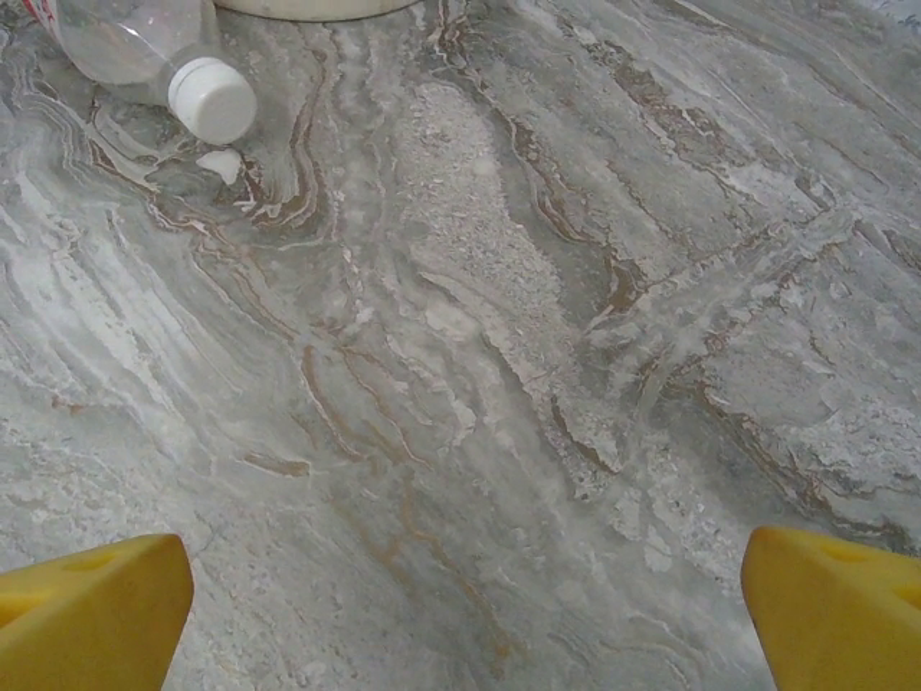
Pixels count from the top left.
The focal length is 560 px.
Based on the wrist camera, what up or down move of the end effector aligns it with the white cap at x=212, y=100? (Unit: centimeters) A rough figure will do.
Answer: 7 cm up
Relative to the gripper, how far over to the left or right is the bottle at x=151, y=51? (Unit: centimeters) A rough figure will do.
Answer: 13 cm left
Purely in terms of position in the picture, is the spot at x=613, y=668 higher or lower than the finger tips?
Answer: lower
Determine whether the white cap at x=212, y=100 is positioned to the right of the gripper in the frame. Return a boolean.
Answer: false
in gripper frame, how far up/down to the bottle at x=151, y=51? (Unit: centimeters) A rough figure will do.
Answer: 8 cm up
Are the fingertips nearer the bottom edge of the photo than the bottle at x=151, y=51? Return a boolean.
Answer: true
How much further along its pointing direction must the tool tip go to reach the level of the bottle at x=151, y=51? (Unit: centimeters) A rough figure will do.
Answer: roughly 19 cm
